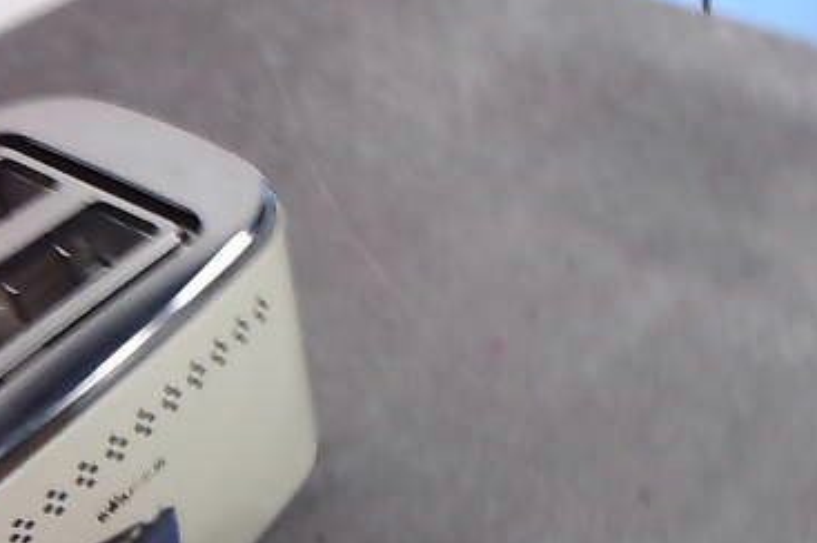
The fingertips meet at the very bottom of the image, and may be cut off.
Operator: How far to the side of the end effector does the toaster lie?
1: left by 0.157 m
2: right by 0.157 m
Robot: 1
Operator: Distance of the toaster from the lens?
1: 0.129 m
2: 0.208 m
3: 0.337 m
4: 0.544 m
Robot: 3
